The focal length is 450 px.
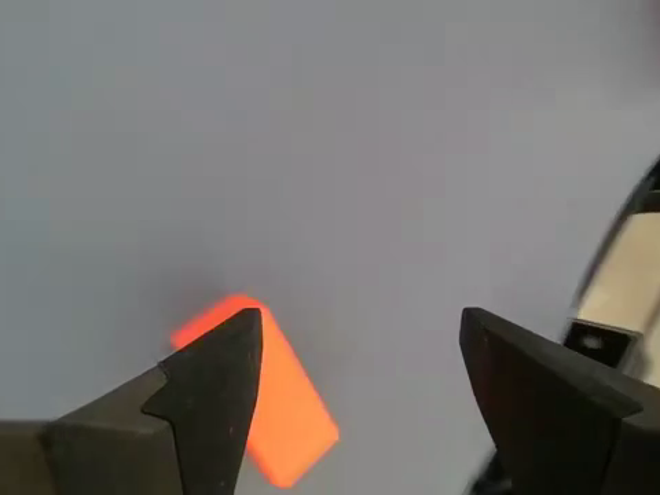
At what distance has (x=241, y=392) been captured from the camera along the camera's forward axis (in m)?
0.09

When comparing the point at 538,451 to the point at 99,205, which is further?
the point at 99,205

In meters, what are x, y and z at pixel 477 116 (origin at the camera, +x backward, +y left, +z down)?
(-0.247, -0.081, -0.072)

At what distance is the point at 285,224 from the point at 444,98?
117 mm

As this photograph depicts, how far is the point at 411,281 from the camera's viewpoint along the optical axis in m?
0.21

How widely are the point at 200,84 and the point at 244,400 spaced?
0.11 meters

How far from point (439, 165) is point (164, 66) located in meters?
0.14

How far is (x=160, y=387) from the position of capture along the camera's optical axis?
6.6 cm

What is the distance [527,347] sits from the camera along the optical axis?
8.0 cm

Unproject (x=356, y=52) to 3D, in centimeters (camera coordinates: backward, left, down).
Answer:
(-19.6, -1.2, -8.5)

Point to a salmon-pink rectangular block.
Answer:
[261,393]

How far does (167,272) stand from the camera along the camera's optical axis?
0.15 metres

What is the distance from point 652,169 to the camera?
36.5 centimetres

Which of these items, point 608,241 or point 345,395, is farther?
point 608,241

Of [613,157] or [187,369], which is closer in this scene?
[187,369]

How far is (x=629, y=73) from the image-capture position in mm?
347

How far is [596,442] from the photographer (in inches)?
2.37

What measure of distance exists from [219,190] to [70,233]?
0.05 metres
